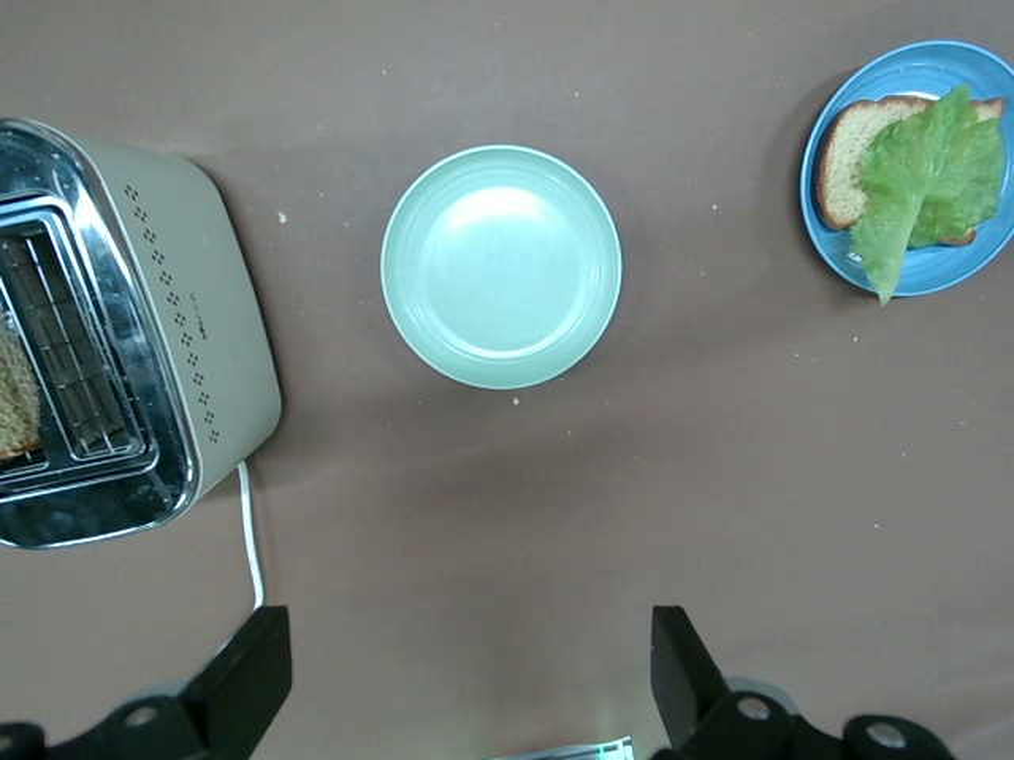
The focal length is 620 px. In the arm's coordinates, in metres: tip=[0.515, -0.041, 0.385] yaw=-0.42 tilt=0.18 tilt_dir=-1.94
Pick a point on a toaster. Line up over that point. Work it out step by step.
Toaster: at (132, 323)
Going straight down, the gripper lands at: (495, 340)
Gap right in the picture ~ -0.205 m
Gap up in the picture ~ 0.051 m
Picture right, in the arm's axes = (cos(yaw), sin(yaw)) = (cos(-0.42), sin(-0.42)) = (0.913, -0.408)
Picture up, in the arm's axes = (-sin(yaw), cos(yaw)) = (0.408, 0.913)
Move = gap right * picture right + gap up * picture up = -0.205 * (0.913, -0.408) + 0.051 * (0.408, 0.913) = (-0.166, 0.130) m
Goal = tip + move = (0.515, -0.041) + (-0.166, 0.130) = (0.349, 0.089) m
Distance to move = sqrt((-0.166)**2 + 0.130**2) = 0.211 m
Lined up before the move (within 0.02 m)? 0.211 >= 0.02, so no
